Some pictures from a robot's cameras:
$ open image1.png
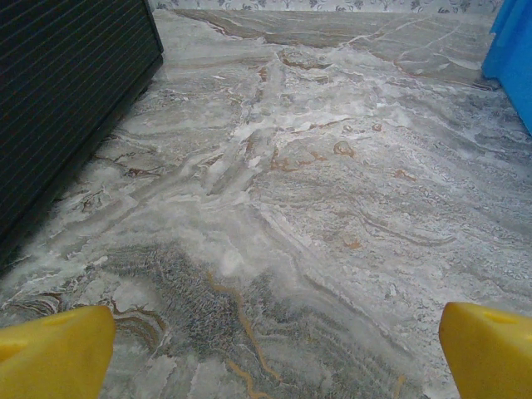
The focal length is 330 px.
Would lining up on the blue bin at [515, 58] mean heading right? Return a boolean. true
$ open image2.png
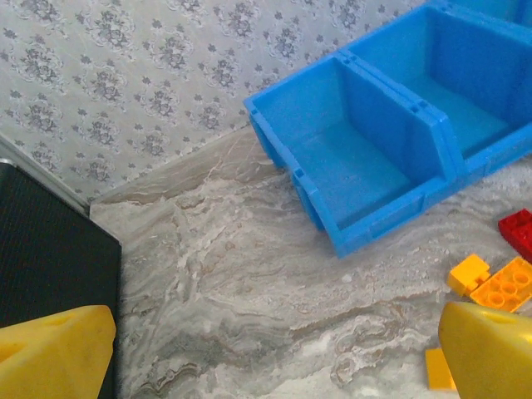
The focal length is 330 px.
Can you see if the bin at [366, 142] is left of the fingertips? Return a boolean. false
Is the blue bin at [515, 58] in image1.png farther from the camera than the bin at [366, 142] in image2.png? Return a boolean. false
